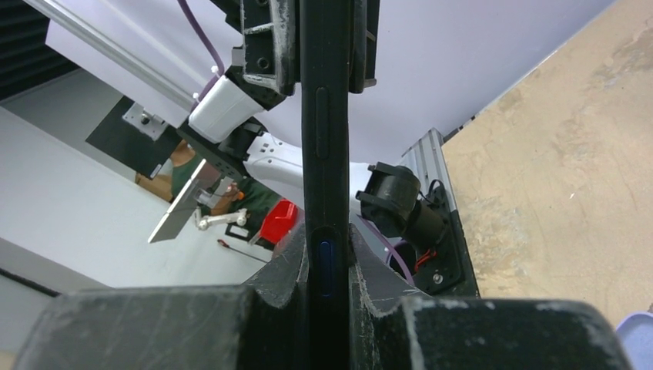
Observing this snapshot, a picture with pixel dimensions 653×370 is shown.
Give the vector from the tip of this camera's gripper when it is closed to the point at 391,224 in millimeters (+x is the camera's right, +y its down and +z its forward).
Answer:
(84, 23, 319)

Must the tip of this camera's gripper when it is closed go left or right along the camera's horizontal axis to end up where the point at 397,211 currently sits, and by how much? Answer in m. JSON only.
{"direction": "right", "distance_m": 0.089}

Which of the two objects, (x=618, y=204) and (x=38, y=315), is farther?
(x=38, y=315)

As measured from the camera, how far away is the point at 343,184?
95 mm

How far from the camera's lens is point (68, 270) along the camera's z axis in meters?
2.225

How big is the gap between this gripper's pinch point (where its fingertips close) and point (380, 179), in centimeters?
33.1

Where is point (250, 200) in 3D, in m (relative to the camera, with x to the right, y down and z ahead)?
(-0.445, 0.056, 1.816)

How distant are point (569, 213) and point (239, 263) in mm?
2896

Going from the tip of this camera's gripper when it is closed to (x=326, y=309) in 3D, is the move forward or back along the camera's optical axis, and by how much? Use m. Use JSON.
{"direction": "back", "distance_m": 0.047}

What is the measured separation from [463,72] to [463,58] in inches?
1.08

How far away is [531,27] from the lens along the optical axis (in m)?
0.588

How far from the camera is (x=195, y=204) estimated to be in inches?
49.62

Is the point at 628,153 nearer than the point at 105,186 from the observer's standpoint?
Yes

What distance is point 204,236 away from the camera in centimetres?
294.7

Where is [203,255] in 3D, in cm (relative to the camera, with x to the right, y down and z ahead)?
(-109.7, 56.0, 283.4)

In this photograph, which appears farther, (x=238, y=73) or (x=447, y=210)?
(x=447, y=210)

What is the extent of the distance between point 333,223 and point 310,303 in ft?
0.082

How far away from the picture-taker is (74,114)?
9.902 feet

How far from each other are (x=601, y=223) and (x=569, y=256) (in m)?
0.044

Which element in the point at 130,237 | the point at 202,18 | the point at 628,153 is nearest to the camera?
the point at 628,153

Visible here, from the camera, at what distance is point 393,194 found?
1.488 feet

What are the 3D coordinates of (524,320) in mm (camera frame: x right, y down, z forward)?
(19, 13, 33)

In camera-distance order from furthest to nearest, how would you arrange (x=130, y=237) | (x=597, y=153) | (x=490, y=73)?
(x=130, y=237), (x=490, y=73), (x=597, y=153)

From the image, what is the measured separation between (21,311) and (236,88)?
277.1cm

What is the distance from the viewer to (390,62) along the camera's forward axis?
26.39 inches

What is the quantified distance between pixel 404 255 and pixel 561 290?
265mm

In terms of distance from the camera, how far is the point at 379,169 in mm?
474
